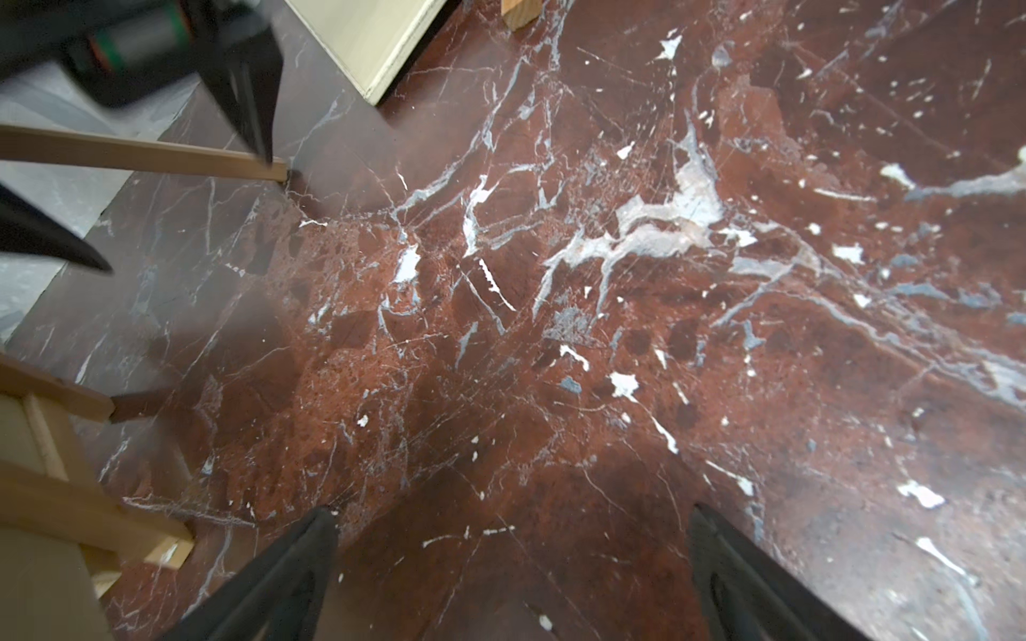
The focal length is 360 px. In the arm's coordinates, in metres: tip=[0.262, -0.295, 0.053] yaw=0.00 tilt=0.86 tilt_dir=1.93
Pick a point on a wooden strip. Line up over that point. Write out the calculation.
Wooden strip: at (87, 156)
Where the gripper would land: (557, 498)
Offset right in the image ≈ -0.235 m
Offset up in the image ≈ 0.158 m
Image right, in the arm's axes = (cos(yaw), sin(yaw)) = (cos(0.00), sin(0.00)) = (1.000, 0.000)
Image up, in the arm's axes = (-sin(yaw), cos(yaw)) = (0.000, 1.000)
Move = offset right · image right + offset up · image up = -0.235 · (1.000, 0.000) + 0.158 · (0.000, 1.000) = (-0.235, 0.158) m
Target = tip + move = (0.262, -0.295) + (-0.235, 0.158) = (0.027, -0.137) m
Length of the move = √((-0.235)² + 0.158²) = 0.283 m
Lined up before the move (within 0.02 m)? 0.283 ≥ 0.02, so no
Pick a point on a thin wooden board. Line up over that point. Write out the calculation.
Thin wooden board: at (368, 34)
Where the gripper would land: (557, 498)
Offset right in the image ≈ -0.110 m
Offset up in the image ≈ 0.256 m
Image right, in the arm's axes = (cos(yaw), sin(yaw)) = (cos(0.00), sin(0.00)) = (1.000, 0.000)
Image up, in the arm's axes = (-sin(yaw), cos(yaw)) = (0.000, 1.000)
Move = offset right · image right + offset up · image up = -0.110 · (1.000, 0.000) + 0.256 · (0.000, 1.000) = (-0.110, 0.256) m
Target = tip + move = (0.262, -0.295) + (-0.110, 0.256) = (0.152, -0.039) m
Length of the move = √((-0.110)² + 0.256²) = 0.279 m
Lined up before the move (within 0.02 m)? 0.279 ≥ 0.02, so no
